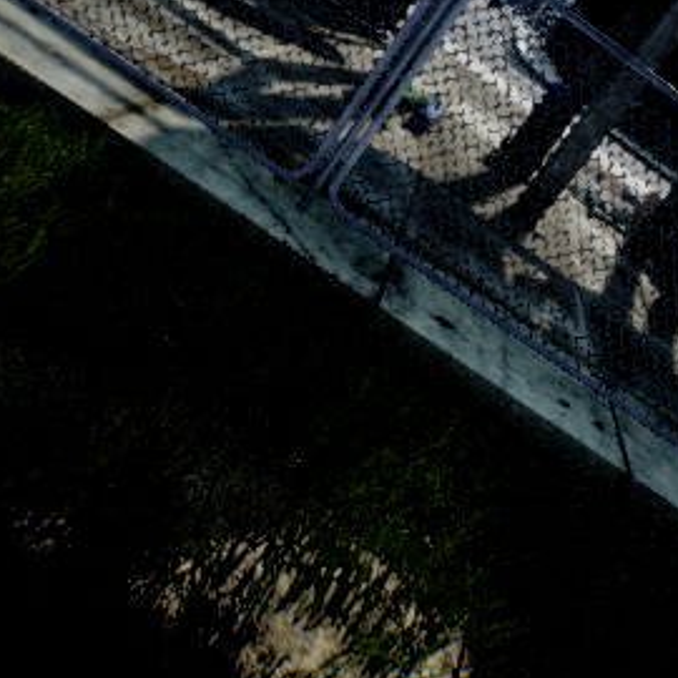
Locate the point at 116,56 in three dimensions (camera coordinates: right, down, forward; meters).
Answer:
(-1.44, -1.89, 5.37)

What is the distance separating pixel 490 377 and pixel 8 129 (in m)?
3.16

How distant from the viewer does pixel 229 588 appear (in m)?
3.19

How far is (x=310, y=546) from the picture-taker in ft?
10.7

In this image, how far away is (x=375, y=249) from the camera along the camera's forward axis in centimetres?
587

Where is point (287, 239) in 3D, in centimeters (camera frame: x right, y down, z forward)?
(-29, -65, 517)

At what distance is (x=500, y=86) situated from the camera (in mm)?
18127

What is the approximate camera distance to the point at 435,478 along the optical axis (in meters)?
4.18

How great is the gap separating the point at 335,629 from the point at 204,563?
2.21 ft

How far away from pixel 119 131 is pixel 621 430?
159 inches

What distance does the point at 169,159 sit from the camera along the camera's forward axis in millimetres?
5091

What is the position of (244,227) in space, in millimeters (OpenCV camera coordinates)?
(-520, -678, 4806)

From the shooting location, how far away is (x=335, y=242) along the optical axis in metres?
5.56

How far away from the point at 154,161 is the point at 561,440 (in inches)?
124

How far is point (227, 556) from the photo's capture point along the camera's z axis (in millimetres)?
3076

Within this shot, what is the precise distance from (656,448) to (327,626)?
3.66 metres

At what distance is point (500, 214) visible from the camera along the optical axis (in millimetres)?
8737
